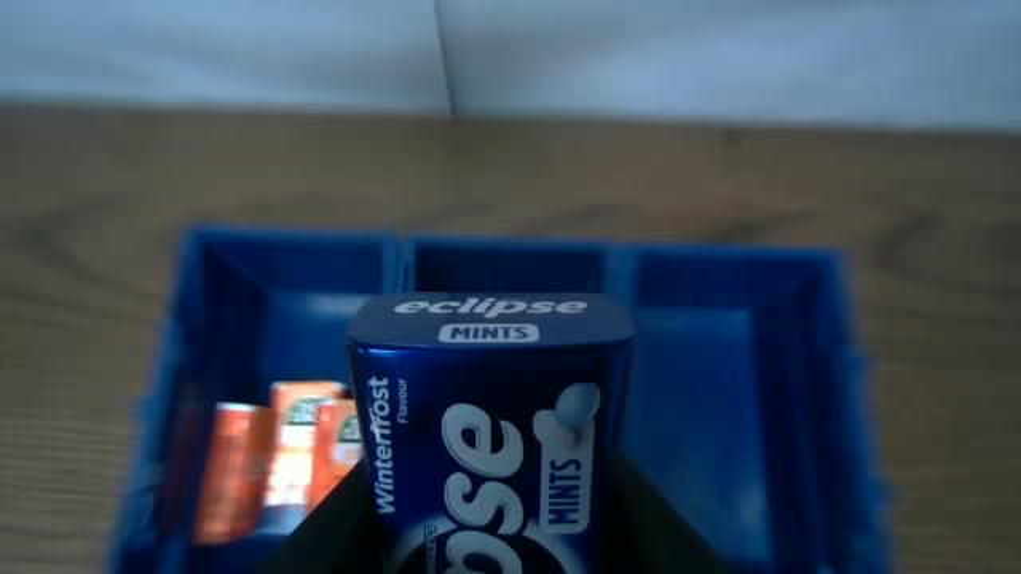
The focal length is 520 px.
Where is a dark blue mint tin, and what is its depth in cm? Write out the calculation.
Location: (487, 423)
Opposite edges: (362, 433), (619, 433)
Apparent size = 619 - 362 = 257 px
Physical size ≈ 3.2 cm
Depth = focal length · physical size / apparent size = 520 · 3.2 / 257 = 6.5 cm
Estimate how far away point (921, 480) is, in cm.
28.7
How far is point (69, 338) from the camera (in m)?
0.314
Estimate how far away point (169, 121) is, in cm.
36.1
